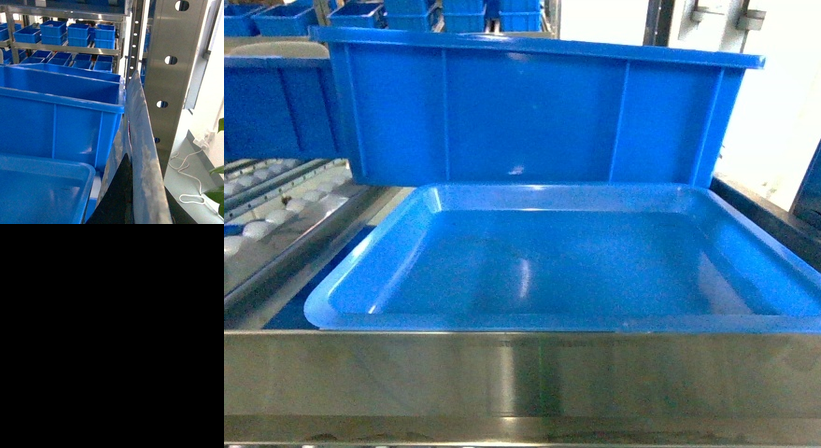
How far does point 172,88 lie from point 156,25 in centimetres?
6.6

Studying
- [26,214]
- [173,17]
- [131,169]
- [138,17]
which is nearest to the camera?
[131,169]

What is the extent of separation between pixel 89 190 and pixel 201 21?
316mm

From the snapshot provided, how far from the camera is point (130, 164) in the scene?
8.2 cm

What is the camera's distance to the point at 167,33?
7.30 inches

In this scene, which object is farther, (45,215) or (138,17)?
(138,17)

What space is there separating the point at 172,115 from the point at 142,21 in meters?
0.683

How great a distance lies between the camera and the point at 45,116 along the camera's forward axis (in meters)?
0.397

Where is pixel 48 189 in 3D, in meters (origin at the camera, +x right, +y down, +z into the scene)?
(-0.127, 0.157, 0.374)

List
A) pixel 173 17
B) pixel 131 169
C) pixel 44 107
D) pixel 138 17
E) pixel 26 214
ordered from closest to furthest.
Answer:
pixel 131 169, pixel 173 17, pixel 26 214, pixel 44 107, pixel 138 17

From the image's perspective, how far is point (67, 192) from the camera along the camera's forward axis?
14.59 inches

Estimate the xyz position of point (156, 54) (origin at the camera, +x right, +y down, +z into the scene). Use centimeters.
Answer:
(4.6, -6.0, 19.3)

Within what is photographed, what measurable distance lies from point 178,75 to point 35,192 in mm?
341

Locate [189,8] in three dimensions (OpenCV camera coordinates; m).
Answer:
(0.074, -0.099, 0.178)

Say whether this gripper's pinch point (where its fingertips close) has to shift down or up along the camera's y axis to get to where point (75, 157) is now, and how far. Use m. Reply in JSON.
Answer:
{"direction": "down", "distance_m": 0.081}

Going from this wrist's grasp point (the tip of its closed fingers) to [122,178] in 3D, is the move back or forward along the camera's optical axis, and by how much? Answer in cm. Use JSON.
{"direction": "back", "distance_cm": 2.6}

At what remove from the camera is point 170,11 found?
179 mm

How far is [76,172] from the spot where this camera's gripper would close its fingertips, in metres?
0.335

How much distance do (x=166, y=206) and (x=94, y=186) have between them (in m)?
0.346

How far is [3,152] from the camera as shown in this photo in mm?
436

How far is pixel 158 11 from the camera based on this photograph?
17.9 cm

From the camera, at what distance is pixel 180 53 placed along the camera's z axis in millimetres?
192

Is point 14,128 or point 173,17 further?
point 14,128

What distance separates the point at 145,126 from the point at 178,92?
0.140 m

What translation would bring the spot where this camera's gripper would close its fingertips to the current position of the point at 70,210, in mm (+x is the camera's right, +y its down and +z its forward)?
(-86, 154, 236)

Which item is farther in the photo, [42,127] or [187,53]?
[42,127]

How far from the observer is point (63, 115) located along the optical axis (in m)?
0.396
